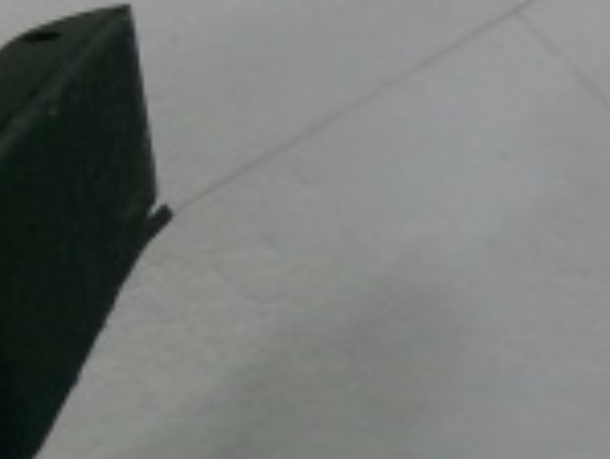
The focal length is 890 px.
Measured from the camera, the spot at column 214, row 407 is 0.14 m away.
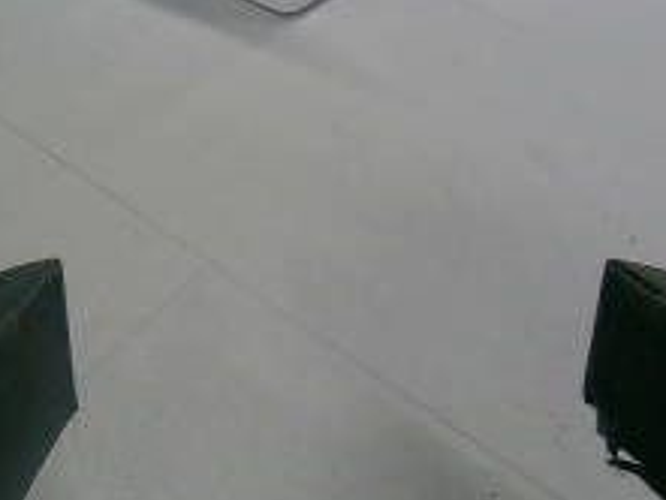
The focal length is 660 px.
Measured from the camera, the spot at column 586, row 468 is 0.14 m away.
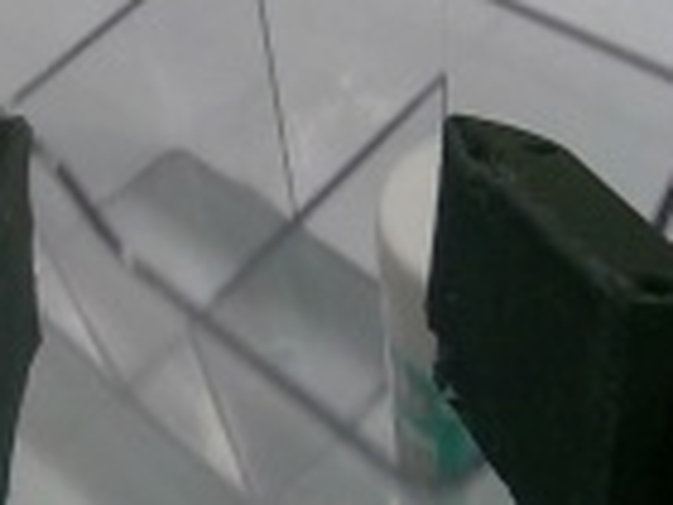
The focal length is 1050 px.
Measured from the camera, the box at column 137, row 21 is 0.17 m away.
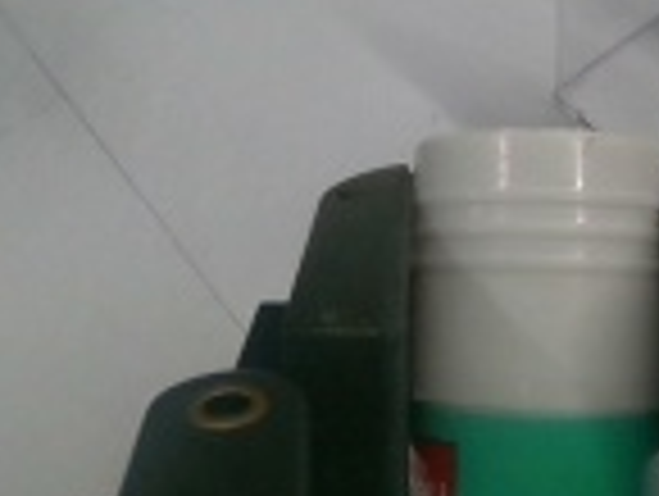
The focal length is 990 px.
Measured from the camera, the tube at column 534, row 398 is 0.09 m away.
